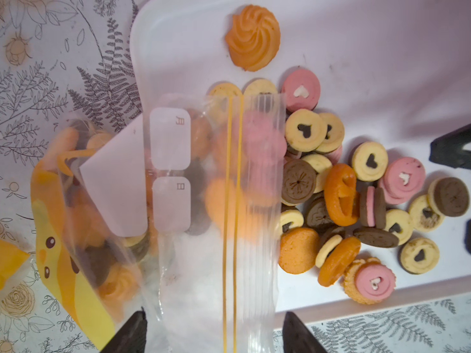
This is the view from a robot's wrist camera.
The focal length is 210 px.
> To move the white tray @ 418,67 away from the middle of the image, do I slide it right or left?
A) left
B) right
B) right
> After exchanging the two side halves of this picture, would the right half contain the part of the white tray @ 418,67?
A) no
B) yes
A) no
